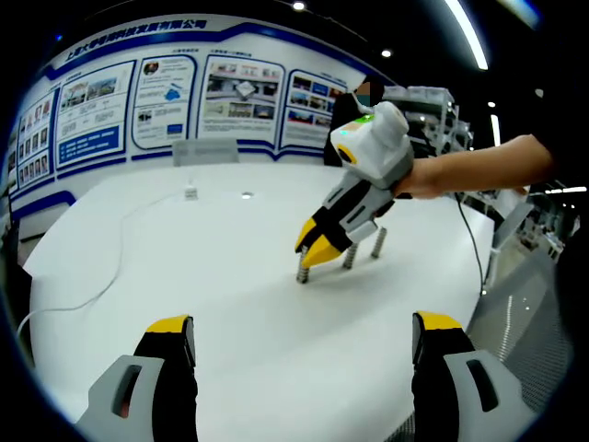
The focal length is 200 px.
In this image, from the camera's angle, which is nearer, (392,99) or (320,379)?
(320,379)

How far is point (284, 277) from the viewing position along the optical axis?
0.265m

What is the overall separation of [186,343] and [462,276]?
1.539 feet

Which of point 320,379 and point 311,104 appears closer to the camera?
point 320,379

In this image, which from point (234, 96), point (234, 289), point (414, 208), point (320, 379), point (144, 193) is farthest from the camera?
point (234, 96)

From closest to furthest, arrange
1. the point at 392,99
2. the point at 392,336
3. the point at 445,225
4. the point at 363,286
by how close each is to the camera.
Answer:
the point at 392,336
the point at 363,286
the point at 445,225
the point at 392,99

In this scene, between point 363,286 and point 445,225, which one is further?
point 445,225

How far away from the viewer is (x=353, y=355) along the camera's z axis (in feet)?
0.533

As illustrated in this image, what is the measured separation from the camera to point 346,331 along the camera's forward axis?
0.628 feet

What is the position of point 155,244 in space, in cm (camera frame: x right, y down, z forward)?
(-25.4, 3.3, 27.3)

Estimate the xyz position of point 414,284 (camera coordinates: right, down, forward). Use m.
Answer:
(0.192, 0.100, 0.276)

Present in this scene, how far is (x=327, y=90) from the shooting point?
2199mm

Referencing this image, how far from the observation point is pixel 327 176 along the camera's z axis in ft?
3.297

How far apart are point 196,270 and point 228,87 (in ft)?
7.203

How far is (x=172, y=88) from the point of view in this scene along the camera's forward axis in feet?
4.312

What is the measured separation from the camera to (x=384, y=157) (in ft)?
0.542

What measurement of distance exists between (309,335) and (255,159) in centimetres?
230.7

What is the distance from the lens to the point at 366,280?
0.279 meters

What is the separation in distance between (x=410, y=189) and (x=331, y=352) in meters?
0.195

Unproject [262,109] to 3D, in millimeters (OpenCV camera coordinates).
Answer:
(-439, -1362, 1957)

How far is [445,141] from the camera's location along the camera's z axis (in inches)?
84.29

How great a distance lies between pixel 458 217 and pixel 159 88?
2.701 meters

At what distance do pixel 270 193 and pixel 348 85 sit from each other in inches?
108.17
